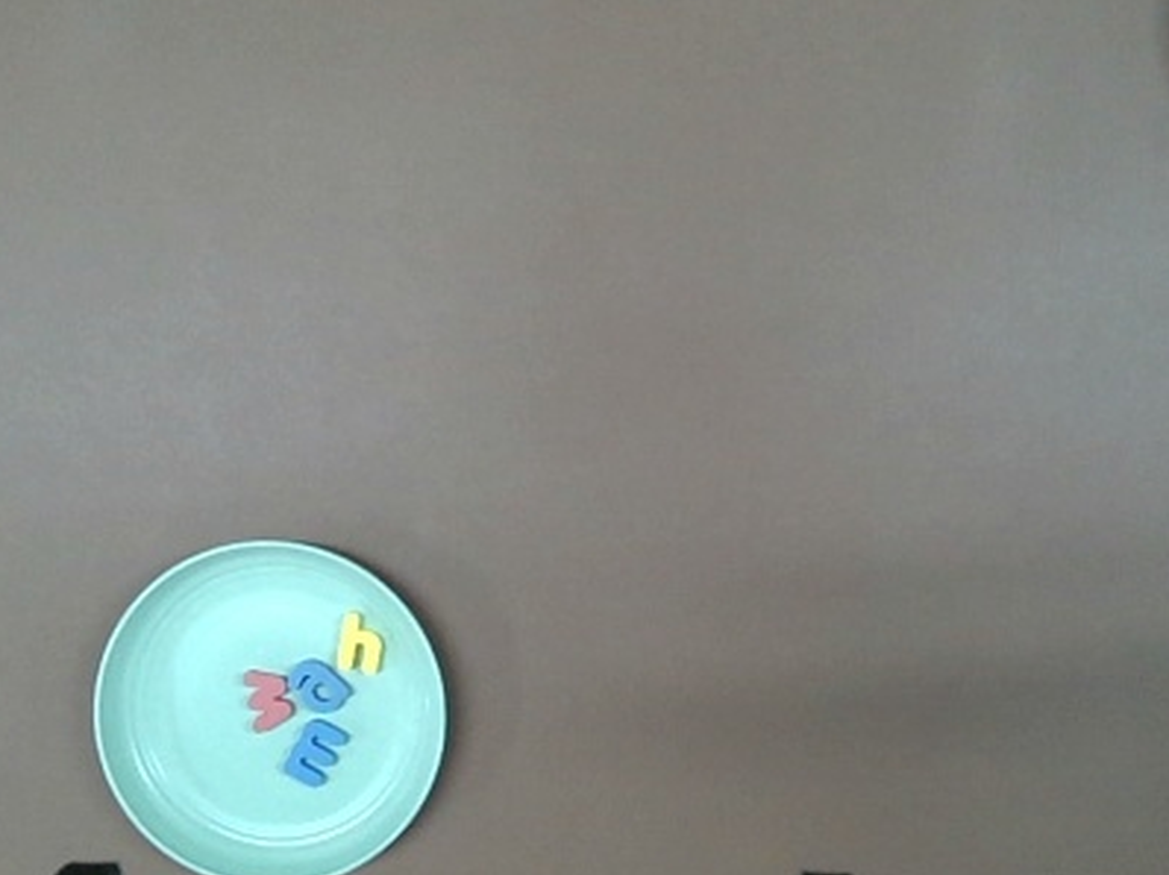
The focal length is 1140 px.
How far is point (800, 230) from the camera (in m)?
0.659
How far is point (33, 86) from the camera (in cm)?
65.1
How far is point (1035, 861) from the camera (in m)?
0.676
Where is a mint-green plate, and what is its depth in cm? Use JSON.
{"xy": [215, 788], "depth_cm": 66.5}
